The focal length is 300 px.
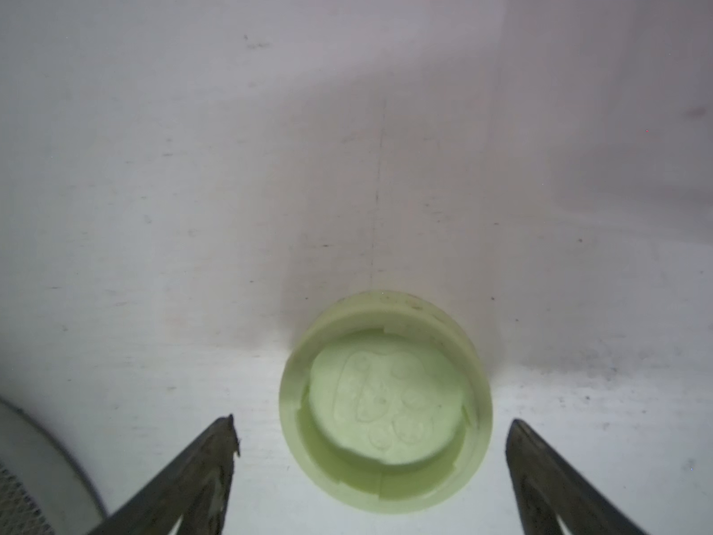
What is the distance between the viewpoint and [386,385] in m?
0.117

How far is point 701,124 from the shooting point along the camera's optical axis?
0.300ft

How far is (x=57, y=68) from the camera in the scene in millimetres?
121

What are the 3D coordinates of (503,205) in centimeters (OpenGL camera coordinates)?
(5.3, 2.1, -10.5)

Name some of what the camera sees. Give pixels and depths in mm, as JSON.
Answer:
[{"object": "pale green lid", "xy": [386, 403], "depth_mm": 119}]

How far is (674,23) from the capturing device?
0.088 metres

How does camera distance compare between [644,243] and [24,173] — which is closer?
[644,243]

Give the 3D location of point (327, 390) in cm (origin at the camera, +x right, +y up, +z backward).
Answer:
(-1.1, -4.6, -12.1)

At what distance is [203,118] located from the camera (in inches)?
4.52

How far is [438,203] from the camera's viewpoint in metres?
0.108

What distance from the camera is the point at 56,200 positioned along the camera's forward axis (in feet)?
0.426

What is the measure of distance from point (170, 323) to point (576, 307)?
16.3 centimetres

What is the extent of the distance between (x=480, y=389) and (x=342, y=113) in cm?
10.6

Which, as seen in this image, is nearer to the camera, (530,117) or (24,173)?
(530,117)

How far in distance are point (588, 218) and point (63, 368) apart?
0.749ft

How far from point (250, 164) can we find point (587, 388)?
5.97 inches

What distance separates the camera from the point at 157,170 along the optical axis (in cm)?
12.1

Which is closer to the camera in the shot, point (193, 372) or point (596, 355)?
point (596, 355)
